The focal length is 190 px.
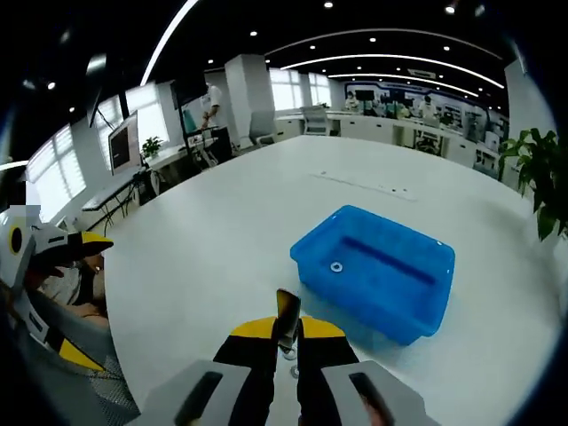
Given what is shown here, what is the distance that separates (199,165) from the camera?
76.91 inches

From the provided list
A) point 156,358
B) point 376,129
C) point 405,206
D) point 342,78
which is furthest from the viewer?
point 342,78

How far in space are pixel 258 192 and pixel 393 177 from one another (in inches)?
14.22

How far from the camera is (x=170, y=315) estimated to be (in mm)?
188

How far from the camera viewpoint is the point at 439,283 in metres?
0.159

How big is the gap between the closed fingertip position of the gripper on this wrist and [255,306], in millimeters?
88

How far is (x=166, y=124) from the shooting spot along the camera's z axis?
300.2cm

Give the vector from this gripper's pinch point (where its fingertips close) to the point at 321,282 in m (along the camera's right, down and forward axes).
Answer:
(0.031, -0.005, 0.052)

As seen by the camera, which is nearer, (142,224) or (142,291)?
(142,291)

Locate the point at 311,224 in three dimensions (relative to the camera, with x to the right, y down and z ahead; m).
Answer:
(0.042, -0.002, 0.312)

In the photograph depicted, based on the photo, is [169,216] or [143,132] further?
[143,132]

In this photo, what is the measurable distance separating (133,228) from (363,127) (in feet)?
8.288

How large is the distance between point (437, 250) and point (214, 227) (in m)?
0.362

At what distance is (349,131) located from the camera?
221.1 cm

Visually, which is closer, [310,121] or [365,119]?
[365,119]

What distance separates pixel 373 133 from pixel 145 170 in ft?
7.881

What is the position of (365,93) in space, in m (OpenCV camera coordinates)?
(1.916, -3.216, 3.434)

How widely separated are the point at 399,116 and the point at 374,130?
2.707m

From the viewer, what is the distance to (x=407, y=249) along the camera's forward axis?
19.9cm

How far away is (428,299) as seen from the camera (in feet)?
0.530

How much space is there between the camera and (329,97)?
4.785 metres

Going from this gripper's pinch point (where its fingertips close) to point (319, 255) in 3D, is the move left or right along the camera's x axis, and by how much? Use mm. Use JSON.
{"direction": "right", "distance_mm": 38}

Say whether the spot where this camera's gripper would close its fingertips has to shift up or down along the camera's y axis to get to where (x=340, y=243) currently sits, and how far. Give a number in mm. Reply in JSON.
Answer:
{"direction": "up", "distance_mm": 36}

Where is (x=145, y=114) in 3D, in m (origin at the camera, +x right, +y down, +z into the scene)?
(-2.906, -2.291, 2.537)

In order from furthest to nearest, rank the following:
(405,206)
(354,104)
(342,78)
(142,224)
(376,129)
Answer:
(342,78), (354,104), (376,129), (142,224), (405,206)

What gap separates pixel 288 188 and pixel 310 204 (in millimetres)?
93

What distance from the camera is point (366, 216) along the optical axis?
0.750 ft
